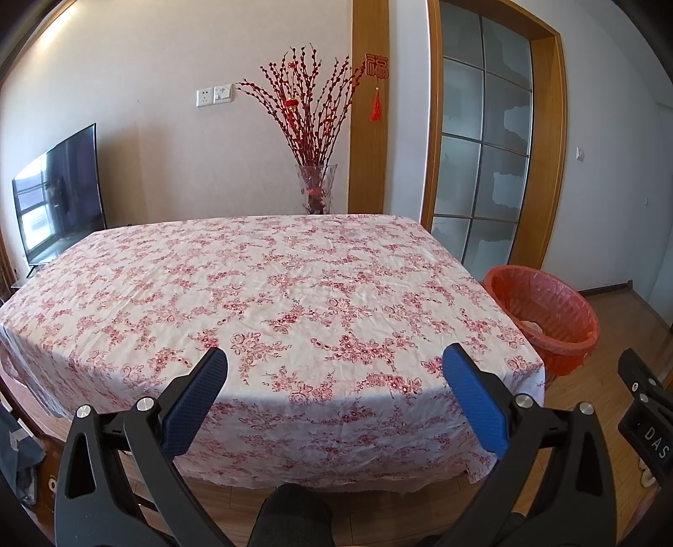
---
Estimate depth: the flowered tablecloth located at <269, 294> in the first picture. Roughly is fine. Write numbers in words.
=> Thirty-seven centimetres.
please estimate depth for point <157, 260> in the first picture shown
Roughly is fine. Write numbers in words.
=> Forty-six centimetres.
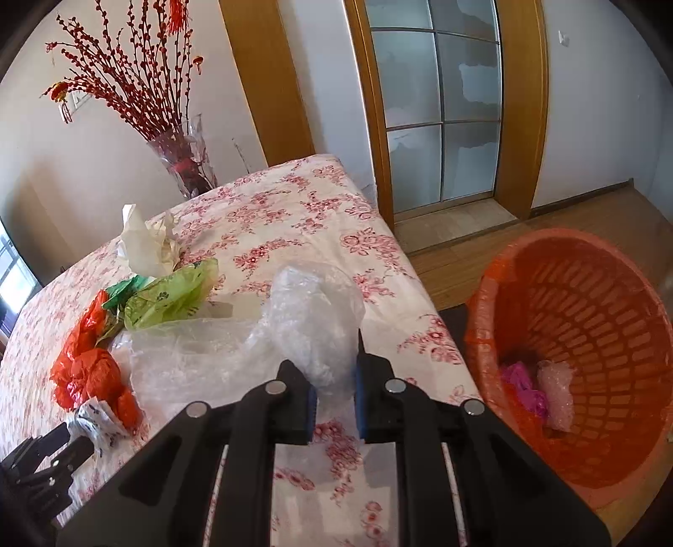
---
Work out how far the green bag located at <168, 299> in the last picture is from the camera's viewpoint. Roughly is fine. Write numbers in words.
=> Seventeen centimetres.
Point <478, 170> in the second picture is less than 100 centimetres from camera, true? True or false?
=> False.
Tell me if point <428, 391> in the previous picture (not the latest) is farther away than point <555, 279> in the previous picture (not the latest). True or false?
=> False.
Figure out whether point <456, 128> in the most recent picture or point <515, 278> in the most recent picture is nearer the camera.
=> Point <515, 278> in the most recent picture.
